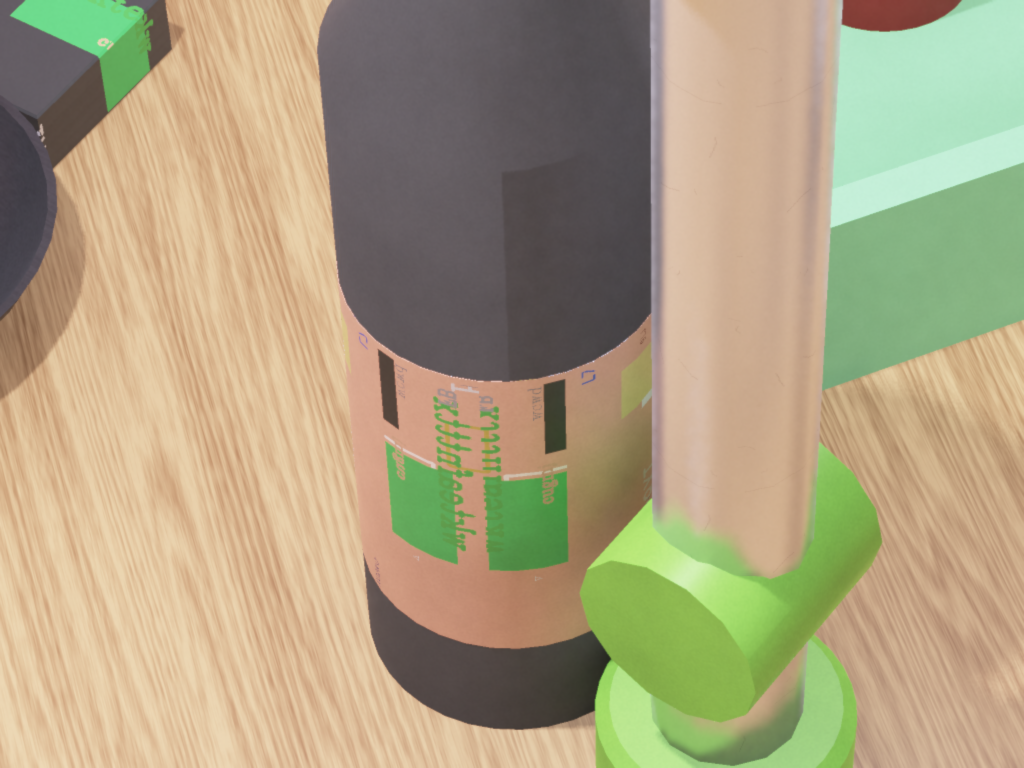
[request] In this picture, how far from the camera is the surface at 1001,23? Reply in plain English.
[reply] Along the camera's viewing axis, the surface at 1001,23 is 46.7 inches out.
[request] In this picture, how far from the camera is the surface at 514,519? Reply in plain English.
[reply] Along the camera's viewing axis, the surface at 514,519 is 36.6 inches out.
[request] In this picture, how far from the camera is the surface at 871,137? Reply in plain English.
[reply] Along the camera's viewing axis, the surface at 871,137 is 45.4 inches out.
